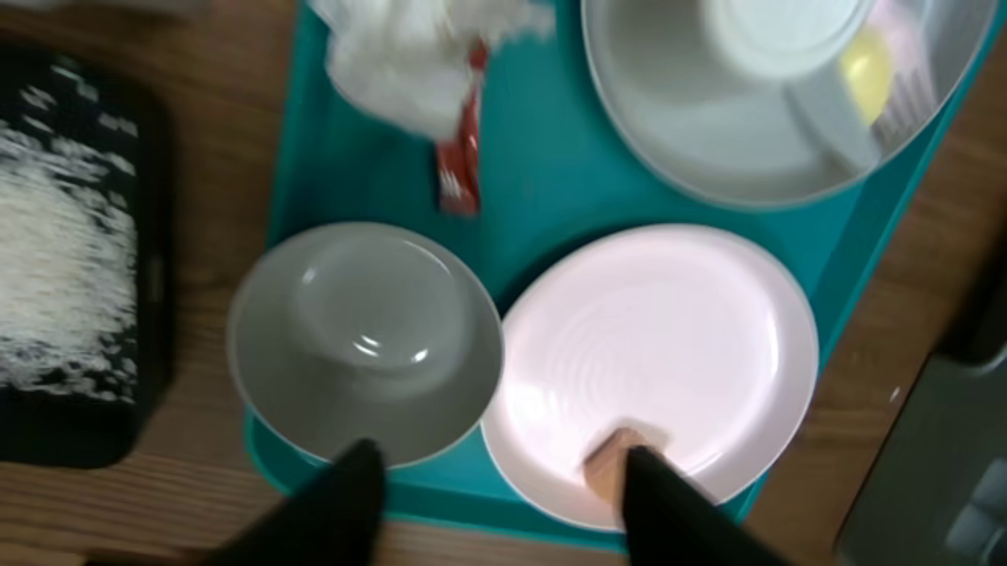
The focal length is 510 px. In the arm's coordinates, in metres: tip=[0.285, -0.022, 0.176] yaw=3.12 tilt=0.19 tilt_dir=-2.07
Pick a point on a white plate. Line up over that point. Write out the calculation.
White plate: pixel (663, 337)
Going straight down, the gripper lands at: (473, 253)
Error right in the picture ≈ 0.105 m
Error up in the picture ≈ -0.049 m
Picture right, in the arm's axes = (cos(yaw), sin(yaw)) = (cos(3.12), sin(3.12)) = (-1.000, 0.022)
Picture up, in the arm's axes = (-sin(yaw), cos(yaw)) = (-0.022, -1.000)
Move = error right × picture right + error up × picture up = 0.105 × (-1.000, 0.022) + (-0.049) × (-0.022, -1.000) = (-0.104, 0.051) m
Target = tip + move = (0.285, -0.022) + (-0.104, 0.051) = (0.181, 0.029) m
Length of the move = √((-0.104)² + 0.051²) = 0.116 m
Lined up before the move (within 0.02 m)? 0.116 ≥ 0.02, so no
